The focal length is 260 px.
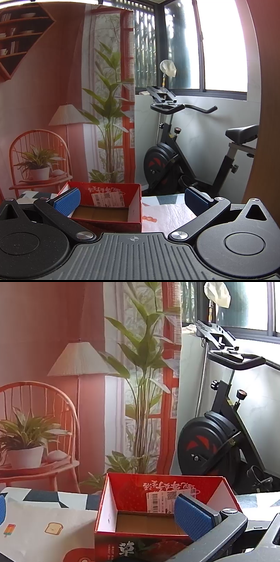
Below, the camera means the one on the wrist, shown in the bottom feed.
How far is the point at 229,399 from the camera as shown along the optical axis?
1.320 meters

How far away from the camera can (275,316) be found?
1.387 metres

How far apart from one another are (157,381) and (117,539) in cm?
81.9

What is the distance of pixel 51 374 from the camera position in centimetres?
88.8

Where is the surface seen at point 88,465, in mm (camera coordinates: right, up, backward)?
(-216, -183, -1082)

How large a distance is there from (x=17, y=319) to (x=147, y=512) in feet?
2.415

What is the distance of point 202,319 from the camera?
175.6 cm

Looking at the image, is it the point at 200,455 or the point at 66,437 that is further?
the point at 200,455

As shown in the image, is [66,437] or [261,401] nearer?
[66,437]

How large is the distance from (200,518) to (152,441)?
1.111m

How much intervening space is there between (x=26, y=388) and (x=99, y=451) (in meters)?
0.411

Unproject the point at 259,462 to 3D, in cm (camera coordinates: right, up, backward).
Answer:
(59.7, -18.6, -118.3)

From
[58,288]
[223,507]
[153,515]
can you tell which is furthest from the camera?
[58,288]

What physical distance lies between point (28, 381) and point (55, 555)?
598 millimetres

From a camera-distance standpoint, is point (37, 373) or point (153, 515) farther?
point (37, 373)

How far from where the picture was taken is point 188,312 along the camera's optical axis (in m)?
1.843

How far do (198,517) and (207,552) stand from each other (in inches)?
1.70

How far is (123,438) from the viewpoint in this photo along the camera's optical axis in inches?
44.61

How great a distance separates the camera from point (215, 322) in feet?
5.650

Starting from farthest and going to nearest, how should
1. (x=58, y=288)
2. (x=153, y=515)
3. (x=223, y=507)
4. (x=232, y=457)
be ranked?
(x=232, y=457) → (x=58, y=288) → (x=153, y=515) → (x=223, y=507)

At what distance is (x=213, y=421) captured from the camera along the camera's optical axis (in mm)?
1401

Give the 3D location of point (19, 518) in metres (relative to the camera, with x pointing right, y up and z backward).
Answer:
(-0.316, -0.260, -0.613)

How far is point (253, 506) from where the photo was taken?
0.743 metres
